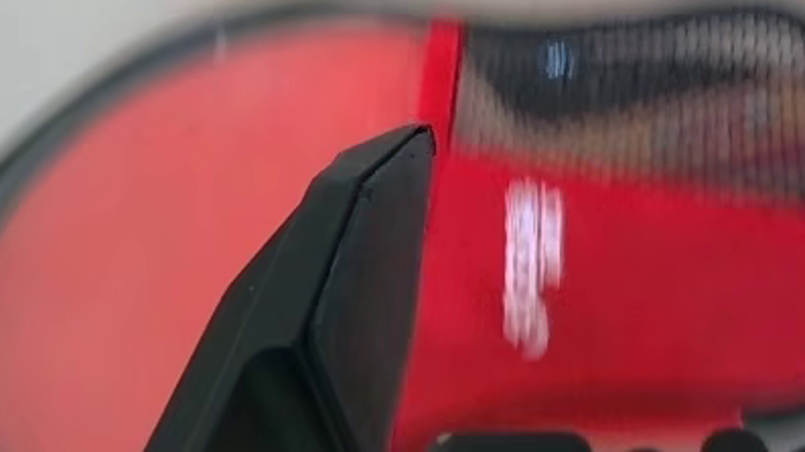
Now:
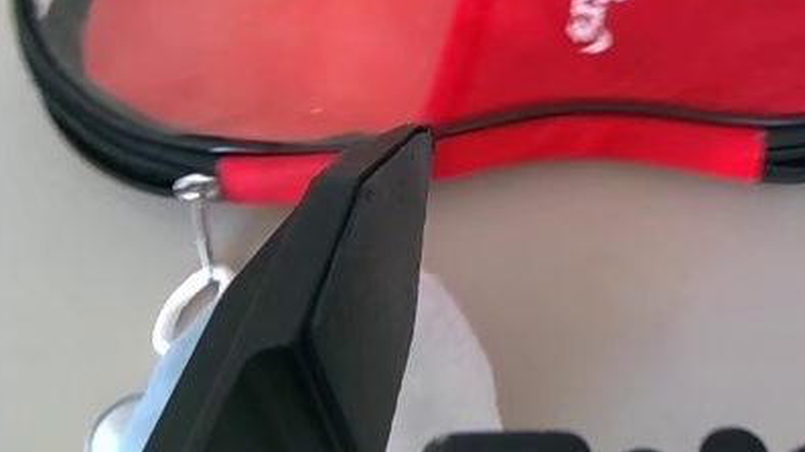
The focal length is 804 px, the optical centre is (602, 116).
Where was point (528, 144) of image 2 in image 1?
out of view
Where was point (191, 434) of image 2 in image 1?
on the gripper
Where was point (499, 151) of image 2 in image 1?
out of view
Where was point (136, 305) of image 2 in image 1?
out of view
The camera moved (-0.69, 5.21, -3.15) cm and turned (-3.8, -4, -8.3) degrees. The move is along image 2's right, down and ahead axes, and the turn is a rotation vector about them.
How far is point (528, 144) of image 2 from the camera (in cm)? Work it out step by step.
In image 1: out of view, so can't triangulate
Depth by eye ≈ 21.9 cm
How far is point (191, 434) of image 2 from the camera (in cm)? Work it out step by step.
In image 1: it moves with the camera, so can't triangulate
Depth by eye ≈ 6.8 cm
